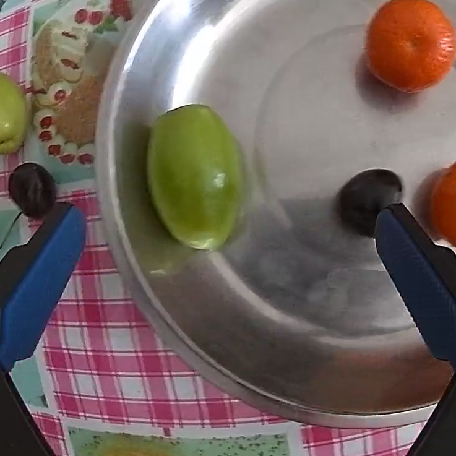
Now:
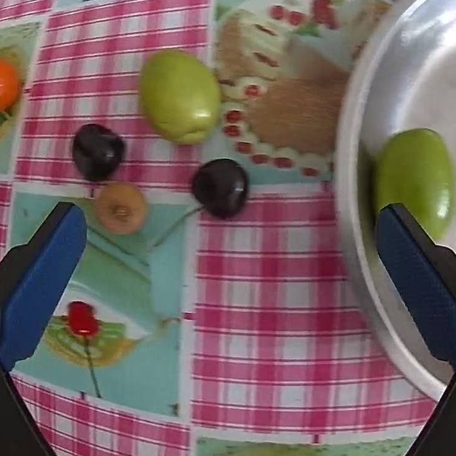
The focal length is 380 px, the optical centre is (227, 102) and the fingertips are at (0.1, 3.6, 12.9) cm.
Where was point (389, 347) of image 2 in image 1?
[171, 340]
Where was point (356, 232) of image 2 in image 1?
[119, 224]
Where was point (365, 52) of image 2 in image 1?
[125, 37]
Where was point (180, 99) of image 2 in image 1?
out of view
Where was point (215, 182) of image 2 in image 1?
[27, 186]
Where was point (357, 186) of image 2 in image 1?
[119, 177]
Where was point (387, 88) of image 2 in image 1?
[160, 69]
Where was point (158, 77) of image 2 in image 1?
out of view
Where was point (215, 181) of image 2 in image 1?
[27, 185]
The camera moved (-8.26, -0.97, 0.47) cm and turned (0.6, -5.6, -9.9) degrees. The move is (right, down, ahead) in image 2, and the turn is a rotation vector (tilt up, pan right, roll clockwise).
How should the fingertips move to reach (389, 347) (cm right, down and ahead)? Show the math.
Match in image 1: (171, 340)
Lens distortion: too large to triangulate
Estimated depth ~ 11.0 cm
Right of the camera ~ 6.0 cm
Down from the camera ~ 9.1 cm
From the fingertips = (right, down, depth) - fingertips = (6.0, 9.1, 11.0) - (0.1, 3.6, 12.9) = (5.9, 5.5, -1.9) cm
Is that point where the fingertips would close? no
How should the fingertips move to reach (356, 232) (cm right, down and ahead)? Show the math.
Match in image 1: (119, 224)
Lens distortion: too large to triangulate
Estimated depth ~ 13.0 cm
Right of the camera ~ 4.8 cm
Down from the camera ~ 4.9 cm
From the fingertips = (right, down, depth) - fingertips = (4.8, 4.9, 13.0) - (0.1, 3.6, 12.9) = (4.7, 1.3, 0.1) cm
Is that point where the fingertips would close? maybe
